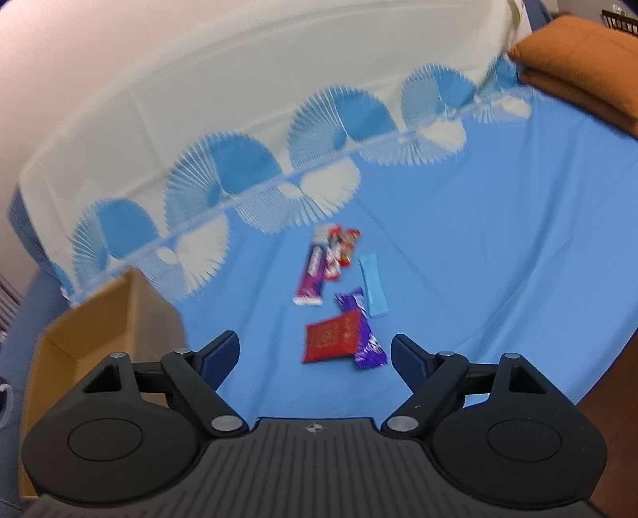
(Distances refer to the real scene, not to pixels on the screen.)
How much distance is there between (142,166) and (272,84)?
33.6 centimetres

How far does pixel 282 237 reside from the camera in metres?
0.527

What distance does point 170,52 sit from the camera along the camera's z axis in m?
0.472

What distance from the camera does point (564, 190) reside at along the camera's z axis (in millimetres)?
367

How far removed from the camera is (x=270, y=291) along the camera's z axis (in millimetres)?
450

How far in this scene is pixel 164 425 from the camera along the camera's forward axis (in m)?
0.052

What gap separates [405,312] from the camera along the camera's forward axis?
35.2cm

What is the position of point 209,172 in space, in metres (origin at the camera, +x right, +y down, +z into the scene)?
(-0.224, -0.201, 0.586)

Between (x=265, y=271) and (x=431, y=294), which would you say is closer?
(x=431, y=294)

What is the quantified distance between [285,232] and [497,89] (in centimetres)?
78.5

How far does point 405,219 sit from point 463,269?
139mm

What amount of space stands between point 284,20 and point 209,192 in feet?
1.441

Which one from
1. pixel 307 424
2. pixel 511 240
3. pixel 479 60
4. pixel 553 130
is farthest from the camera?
pixel 479 60

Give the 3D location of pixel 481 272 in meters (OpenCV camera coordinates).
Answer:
(0.216, 0.007, 0.347)

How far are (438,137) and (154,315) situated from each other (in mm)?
658

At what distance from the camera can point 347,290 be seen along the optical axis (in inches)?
16.00

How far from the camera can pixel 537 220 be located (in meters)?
0.357

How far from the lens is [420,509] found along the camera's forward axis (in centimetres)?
3.3

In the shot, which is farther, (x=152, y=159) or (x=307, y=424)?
(x=152, y=159)

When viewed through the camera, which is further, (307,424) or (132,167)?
(132,167)

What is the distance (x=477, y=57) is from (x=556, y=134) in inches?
13.67

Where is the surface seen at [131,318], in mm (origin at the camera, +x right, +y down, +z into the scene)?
(-234, 65, 324)

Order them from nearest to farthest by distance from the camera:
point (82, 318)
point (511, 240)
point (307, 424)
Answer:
1. point (307, 424)
2. point (511, 240)
3. point (82, 318)
